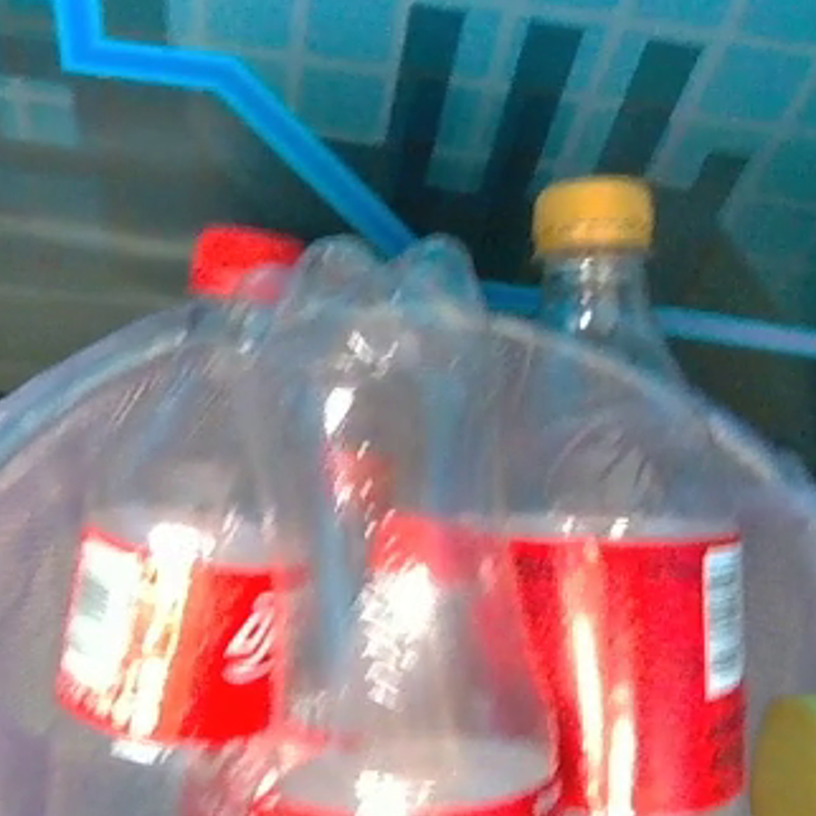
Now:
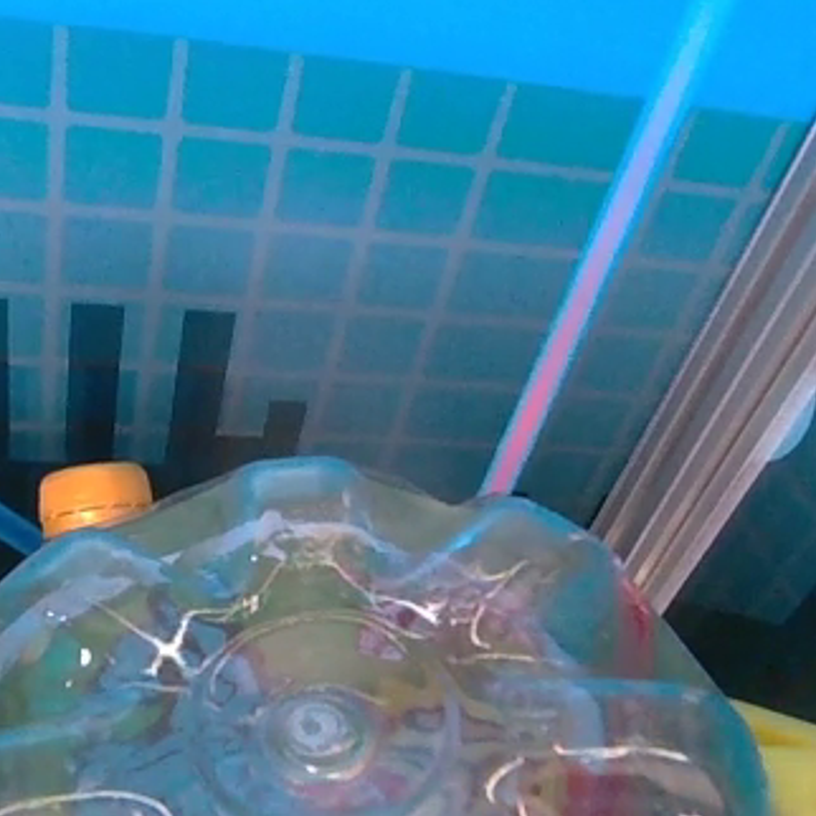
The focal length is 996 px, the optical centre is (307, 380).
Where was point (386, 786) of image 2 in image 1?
out of view
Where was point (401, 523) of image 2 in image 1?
moved
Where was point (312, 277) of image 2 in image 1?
[802, 11]
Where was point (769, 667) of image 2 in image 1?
out of view
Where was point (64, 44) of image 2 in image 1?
out of view
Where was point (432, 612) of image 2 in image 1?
out of view
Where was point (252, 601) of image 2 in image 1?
out of view
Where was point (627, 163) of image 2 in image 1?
out of view
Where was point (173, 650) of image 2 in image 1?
out of view
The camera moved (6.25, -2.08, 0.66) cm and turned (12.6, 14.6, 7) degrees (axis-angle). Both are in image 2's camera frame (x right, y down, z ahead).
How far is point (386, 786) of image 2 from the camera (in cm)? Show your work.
In image 1: out of view, so can't triangulate
Depth by eye ≈ 5.9 cm
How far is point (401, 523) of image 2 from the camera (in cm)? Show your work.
In image 1: it moved, so can't triangulate
Depth by eye ≈ 7.9 cm
